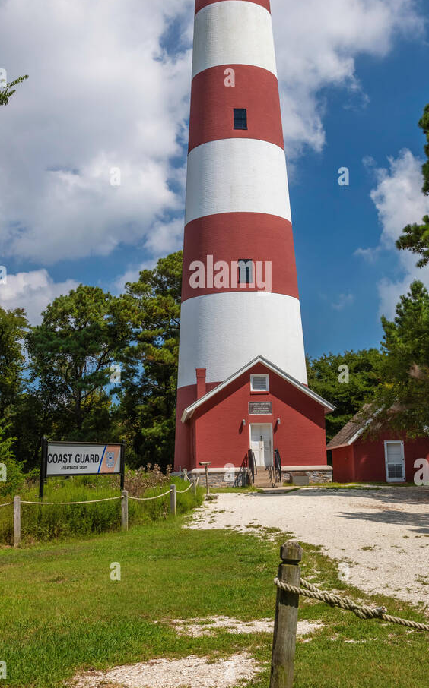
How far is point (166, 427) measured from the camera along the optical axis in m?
37.5

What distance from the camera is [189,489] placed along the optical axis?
20.7 m

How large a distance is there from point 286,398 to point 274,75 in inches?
534

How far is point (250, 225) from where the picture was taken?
26.8 metres

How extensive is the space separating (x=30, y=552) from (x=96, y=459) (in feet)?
10.4

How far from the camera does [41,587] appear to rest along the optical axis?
950cm

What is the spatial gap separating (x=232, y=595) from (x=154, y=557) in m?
3.36

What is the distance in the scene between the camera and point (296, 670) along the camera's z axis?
5770 mm

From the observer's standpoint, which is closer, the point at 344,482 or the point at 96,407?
the point at 344,482

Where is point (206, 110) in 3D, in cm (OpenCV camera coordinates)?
(-33, -952, 2791)

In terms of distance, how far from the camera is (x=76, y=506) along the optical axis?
1516cm

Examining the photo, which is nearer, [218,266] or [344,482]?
[218,266]

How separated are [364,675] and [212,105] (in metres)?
25.3

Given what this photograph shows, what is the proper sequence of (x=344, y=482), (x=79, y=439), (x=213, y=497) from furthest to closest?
(x=79, y=439) > (x=344, y=482) > (x=213, y=497)

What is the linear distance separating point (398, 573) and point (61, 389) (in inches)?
1373

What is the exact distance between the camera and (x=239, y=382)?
2641 cm

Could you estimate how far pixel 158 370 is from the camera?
3961 centimetres

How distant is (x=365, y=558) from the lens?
11239 millimetres

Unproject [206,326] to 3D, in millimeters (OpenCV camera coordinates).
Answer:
(-308, -706, 27136)

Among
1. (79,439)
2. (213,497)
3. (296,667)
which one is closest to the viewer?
(296,667)

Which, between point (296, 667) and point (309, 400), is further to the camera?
point (309, 400)

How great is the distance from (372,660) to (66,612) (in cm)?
355

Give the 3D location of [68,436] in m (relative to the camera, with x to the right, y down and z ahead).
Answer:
(-8.60, 5.41, 41.42)
